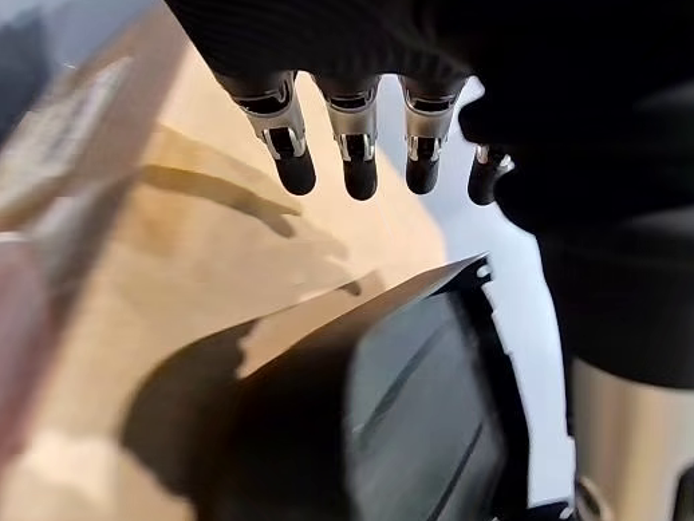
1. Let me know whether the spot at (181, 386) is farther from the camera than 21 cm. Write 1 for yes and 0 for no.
0
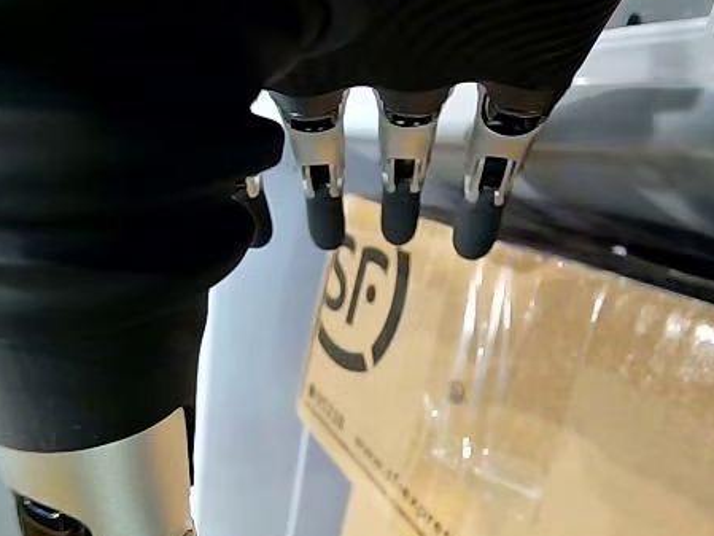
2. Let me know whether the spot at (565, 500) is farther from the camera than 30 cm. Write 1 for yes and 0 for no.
0
